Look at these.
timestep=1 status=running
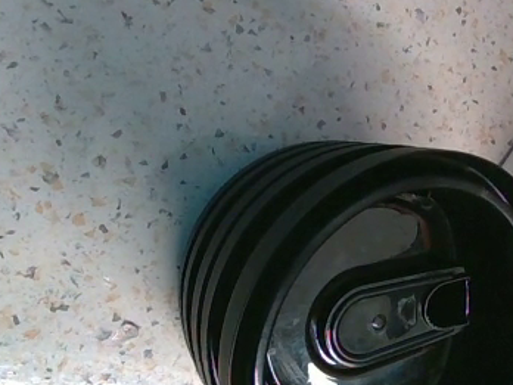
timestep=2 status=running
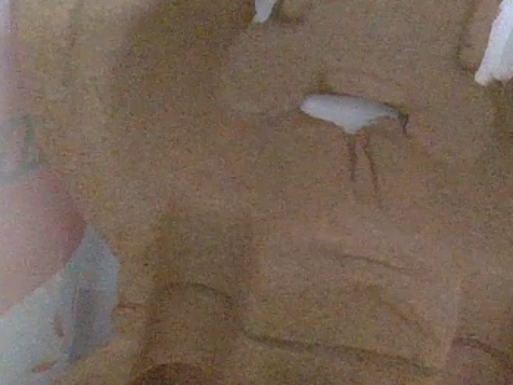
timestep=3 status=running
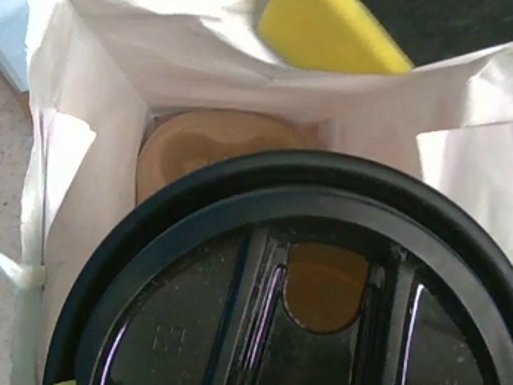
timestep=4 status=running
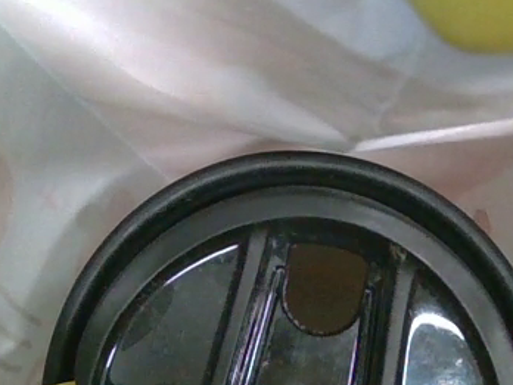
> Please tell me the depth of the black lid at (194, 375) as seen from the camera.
3.3 in
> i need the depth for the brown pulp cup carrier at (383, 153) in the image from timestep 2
3.8 in
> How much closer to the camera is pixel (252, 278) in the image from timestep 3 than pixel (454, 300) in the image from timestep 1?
2.5 in
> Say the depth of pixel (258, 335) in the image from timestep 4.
3.4 in
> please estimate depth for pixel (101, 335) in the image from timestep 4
3.4 in
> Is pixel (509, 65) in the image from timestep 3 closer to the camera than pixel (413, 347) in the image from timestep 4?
no
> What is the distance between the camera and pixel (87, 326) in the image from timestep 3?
3.4 in
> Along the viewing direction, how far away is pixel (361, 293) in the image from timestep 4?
3.5 in
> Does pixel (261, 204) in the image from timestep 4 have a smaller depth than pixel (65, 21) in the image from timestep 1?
yes
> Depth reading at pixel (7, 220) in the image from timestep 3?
17.3 in
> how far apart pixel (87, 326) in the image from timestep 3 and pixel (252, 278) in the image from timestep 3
1.0 in
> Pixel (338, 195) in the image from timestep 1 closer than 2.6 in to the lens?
no
